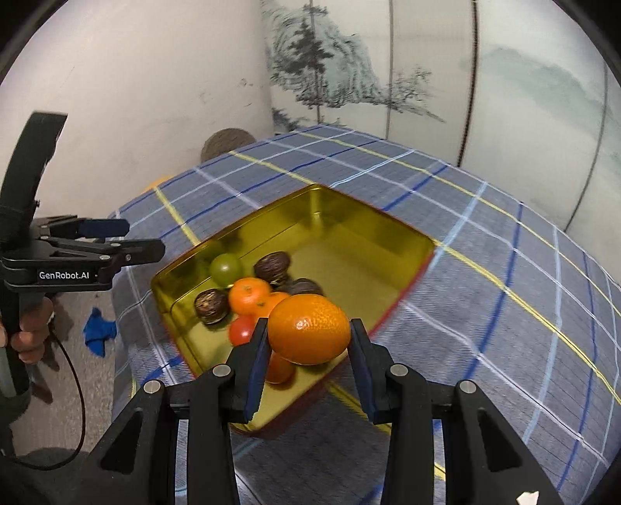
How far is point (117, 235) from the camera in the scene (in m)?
0.184

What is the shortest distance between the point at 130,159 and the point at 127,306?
149.0cm

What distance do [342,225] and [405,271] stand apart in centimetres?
10.3

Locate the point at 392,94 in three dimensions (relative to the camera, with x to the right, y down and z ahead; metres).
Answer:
(0.403, -0.815, 0.883)

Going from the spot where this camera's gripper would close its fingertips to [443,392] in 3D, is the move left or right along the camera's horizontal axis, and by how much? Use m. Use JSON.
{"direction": "right", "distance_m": 0.047}

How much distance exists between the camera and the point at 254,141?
1.585 meters

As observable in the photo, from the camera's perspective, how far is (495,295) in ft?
0.713

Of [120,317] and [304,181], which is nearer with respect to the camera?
[120,317]

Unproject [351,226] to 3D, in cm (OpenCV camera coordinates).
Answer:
(5.4, -4.8, 29.7)

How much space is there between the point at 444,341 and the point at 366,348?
14.6 cm

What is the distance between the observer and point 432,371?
167mm

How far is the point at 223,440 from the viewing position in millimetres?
47

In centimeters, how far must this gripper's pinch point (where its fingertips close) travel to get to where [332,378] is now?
4.7

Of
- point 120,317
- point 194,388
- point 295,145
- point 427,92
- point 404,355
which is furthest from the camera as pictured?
point 427,92

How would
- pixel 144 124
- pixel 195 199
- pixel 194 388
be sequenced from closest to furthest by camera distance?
1. pixel 194 388
2. pixel 195 199
3. pixel 144 124

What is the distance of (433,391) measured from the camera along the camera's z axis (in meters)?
0.067

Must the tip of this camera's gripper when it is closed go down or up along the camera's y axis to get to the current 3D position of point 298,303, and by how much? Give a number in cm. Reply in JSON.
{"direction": "up", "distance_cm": 1.9}

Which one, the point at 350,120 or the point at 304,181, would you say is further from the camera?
the point at 350,120

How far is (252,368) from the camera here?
79 millimetres

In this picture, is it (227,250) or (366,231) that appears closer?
(227,250)

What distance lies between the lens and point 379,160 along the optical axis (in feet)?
1.543

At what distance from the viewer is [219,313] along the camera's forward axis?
21.0cm

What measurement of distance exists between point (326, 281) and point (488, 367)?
0.628ft

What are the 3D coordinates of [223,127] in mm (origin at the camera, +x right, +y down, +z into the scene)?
(-619, -991, 1455)

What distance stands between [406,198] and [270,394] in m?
0.343

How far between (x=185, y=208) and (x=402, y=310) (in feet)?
1.221

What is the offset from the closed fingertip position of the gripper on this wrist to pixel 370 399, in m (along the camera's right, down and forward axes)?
(0.020, 0.009, -0.060)
